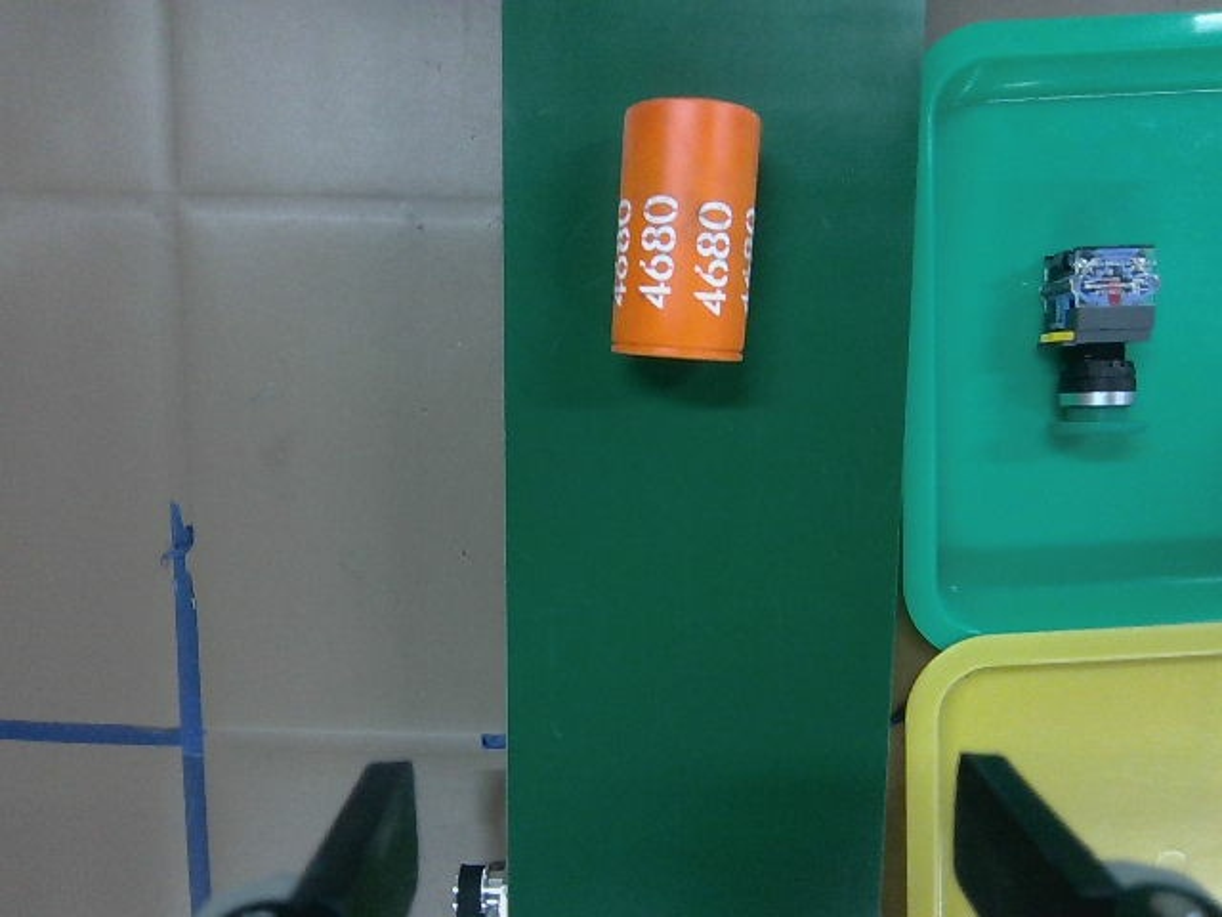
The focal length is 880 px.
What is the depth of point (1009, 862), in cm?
12.6
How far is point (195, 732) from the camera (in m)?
0.418
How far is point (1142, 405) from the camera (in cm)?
39.4
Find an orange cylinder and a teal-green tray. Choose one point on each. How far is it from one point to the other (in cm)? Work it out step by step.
Orange cylinder: pixel (684, 230), depth ≈ 28.9 cm
Teal-green tray: pixel (1072, 132), depth ≈ 37.9 cm
Offset in the image plane ≈ 18.5 cm
Depth offset = 37.9 − 28.9 = 9.0 cm
Straight-line distance = √(offset in the image plane² + depth offset²) = √(18.5² + 9.0²) = 20.6 cm
